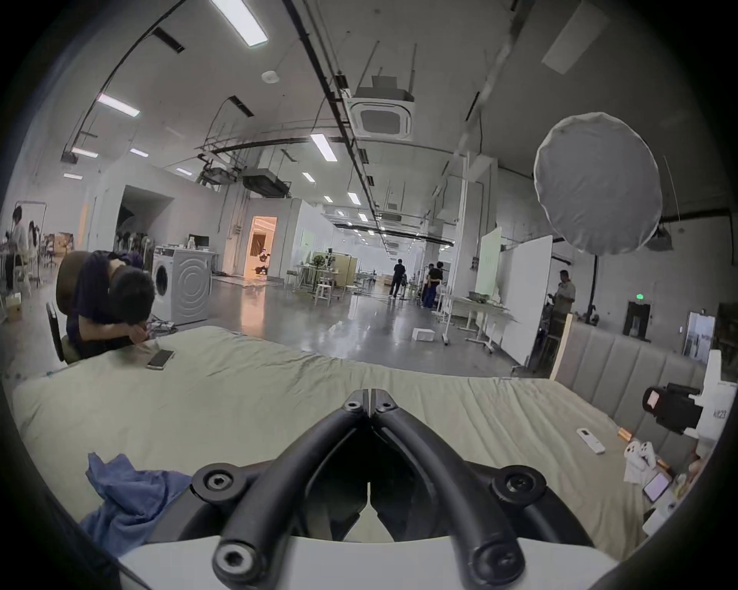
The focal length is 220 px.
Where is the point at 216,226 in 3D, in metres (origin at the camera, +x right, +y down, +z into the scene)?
(-5.141, -2.349, 5.985)

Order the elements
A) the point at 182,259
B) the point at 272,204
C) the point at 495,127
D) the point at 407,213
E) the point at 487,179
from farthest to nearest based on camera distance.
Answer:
the point at 407,213 → the point at 272,204 → the point at 487,179 → the point at 495,127 → the point at 182,259

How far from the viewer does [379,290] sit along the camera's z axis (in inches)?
279.59

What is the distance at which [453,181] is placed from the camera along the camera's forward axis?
6096 millimetres

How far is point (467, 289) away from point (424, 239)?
254.9 cm

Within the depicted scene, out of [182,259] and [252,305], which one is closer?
[182,259]

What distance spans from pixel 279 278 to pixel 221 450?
7092 millimetres

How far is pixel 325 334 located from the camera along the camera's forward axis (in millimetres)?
2910

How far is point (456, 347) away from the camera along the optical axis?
314.6cm

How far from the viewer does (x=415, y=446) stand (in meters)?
0.06

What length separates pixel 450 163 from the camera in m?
5.04

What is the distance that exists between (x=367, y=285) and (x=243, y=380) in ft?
21.28

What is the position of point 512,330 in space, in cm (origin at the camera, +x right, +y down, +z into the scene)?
(215.5, 52.5, 282.2)

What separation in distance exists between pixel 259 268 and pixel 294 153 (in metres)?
4.09

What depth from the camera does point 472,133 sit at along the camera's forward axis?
3.73 meters

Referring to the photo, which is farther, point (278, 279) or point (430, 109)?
point (278, 279)

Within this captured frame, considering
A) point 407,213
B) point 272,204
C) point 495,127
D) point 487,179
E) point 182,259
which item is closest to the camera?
point 182,259

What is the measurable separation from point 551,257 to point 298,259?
6.83 m

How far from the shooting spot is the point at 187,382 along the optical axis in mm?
476

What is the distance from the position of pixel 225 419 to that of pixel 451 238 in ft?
25.82

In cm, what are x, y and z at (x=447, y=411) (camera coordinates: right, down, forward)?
(25.6, 37.9, 62.3)

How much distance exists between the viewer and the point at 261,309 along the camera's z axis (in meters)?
3.58

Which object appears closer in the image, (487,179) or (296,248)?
(487,179)
